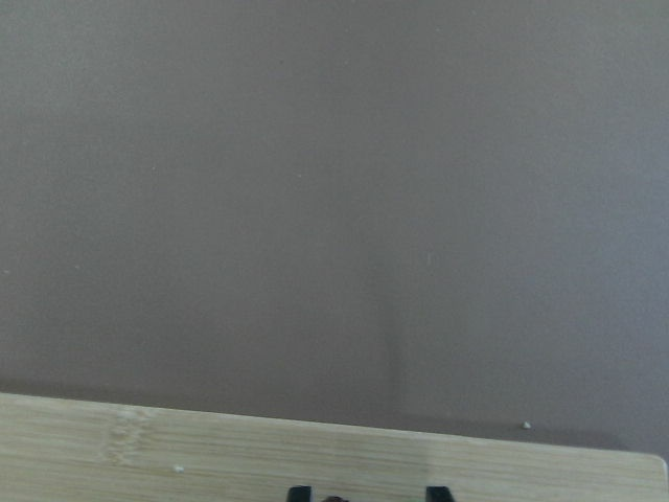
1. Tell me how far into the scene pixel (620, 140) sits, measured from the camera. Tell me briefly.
The depth at pixel (620, 140) is 21.9 cm.
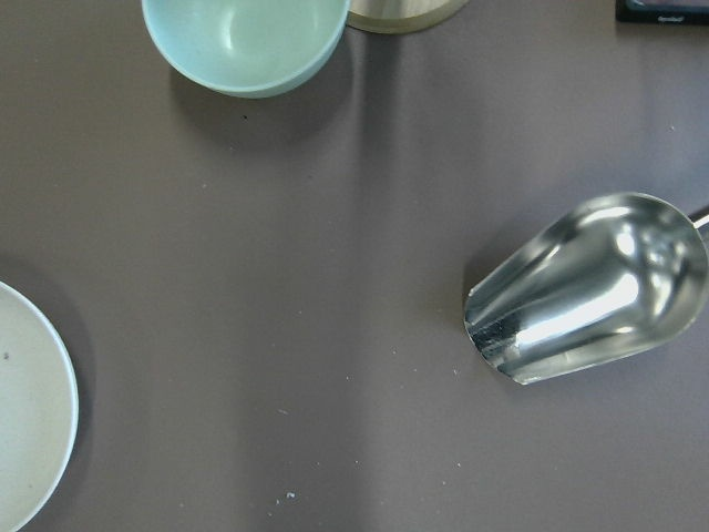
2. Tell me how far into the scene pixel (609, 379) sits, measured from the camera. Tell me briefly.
The depth at pixel (609, 379) is 34.4 cm.
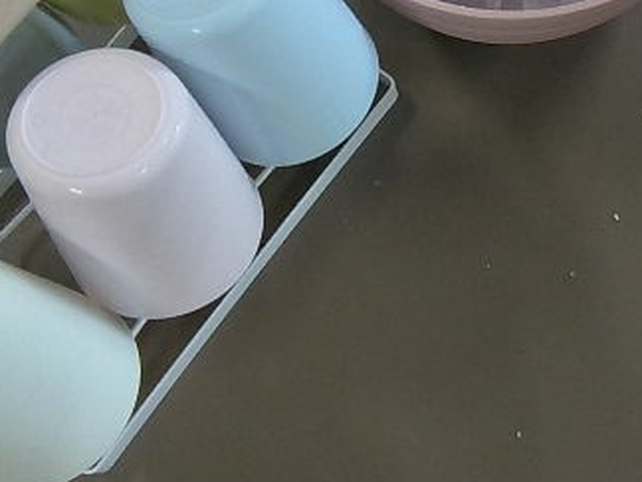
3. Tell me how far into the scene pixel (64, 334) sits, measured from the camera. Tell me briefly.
The depth at pixel (64, 334) is 31.3 cm.
